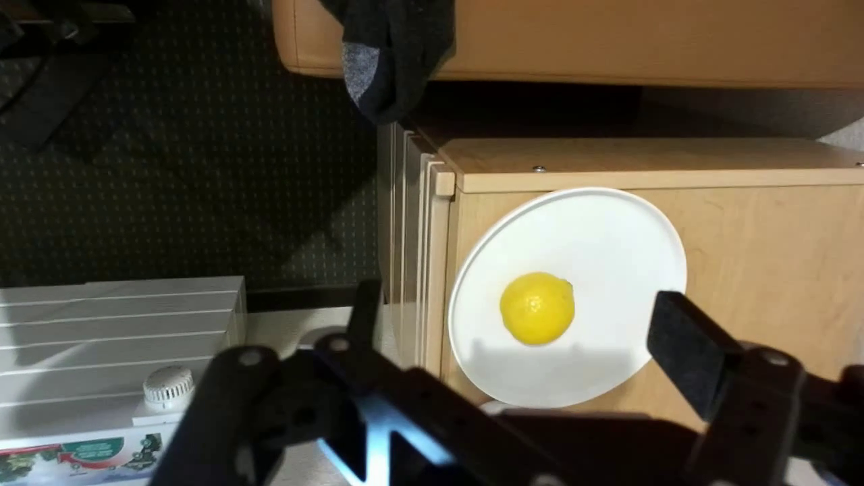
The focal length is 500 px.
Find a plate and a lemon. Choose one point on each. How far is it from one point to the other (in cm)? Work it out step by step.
Plate: pixel (607, 250), depth ≈ 51.8 cm
Lemon: pixel (536, 308), depth ≈ 46.4 cm
Difference in the image plane ≈ 10.1 cm
Depth difference = 51.8 − 46.4 = 5.4 cm
Distance = √(difference in the image plane² + depth difference²) = √(10.1² + 5.4²) = 11.5 cm
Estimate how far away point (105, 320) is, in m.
0.948
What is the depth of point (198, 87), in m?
1.072
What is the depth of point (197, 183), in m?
1.151
